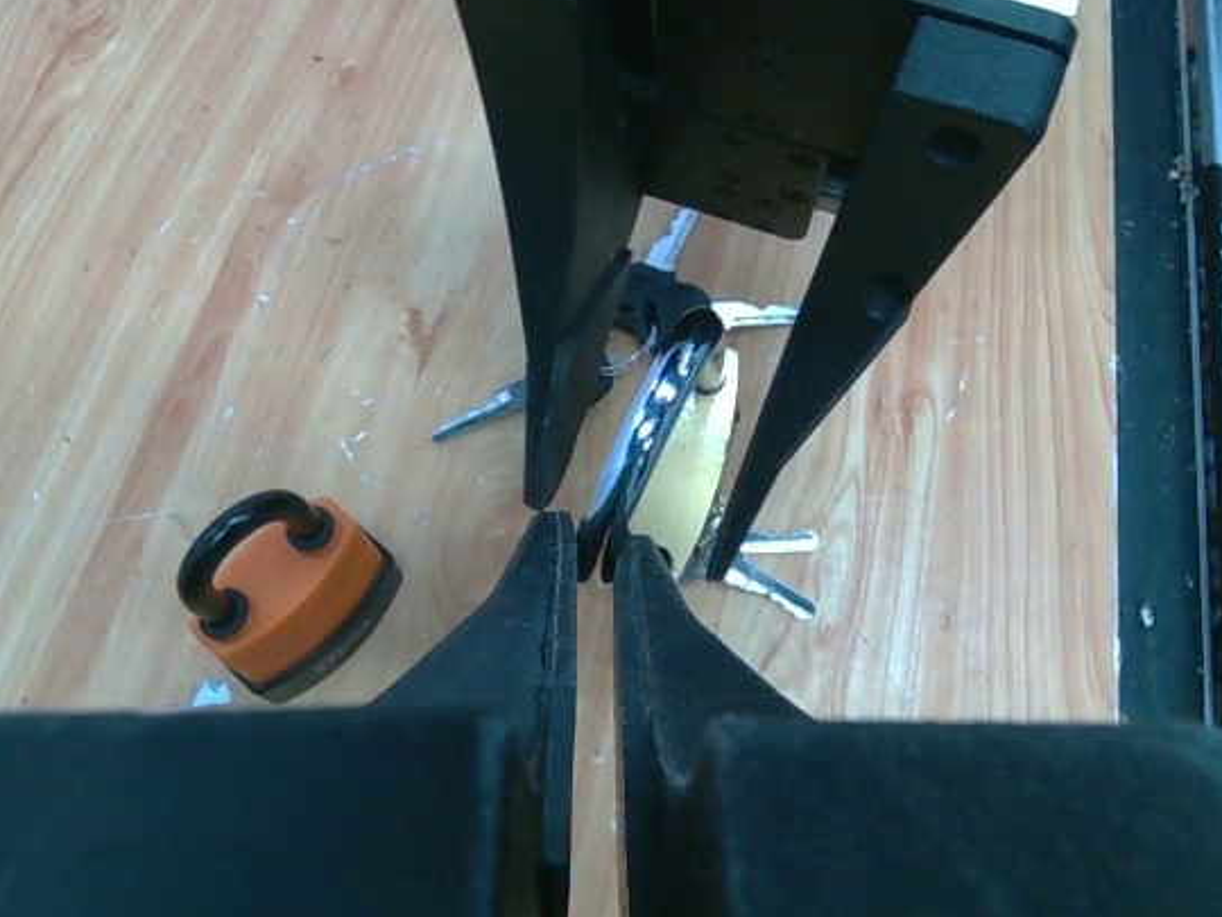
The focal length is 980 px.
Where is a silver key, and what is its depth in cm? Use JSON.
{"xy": [492, 410], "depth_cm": 27.9}
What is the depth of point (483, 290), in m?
0.30
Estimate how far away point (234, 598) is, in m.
0.21
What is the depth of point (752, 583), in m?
0.26
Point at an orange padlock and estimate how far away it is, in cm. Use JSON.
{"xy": [286, 580], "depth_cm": 21.7}
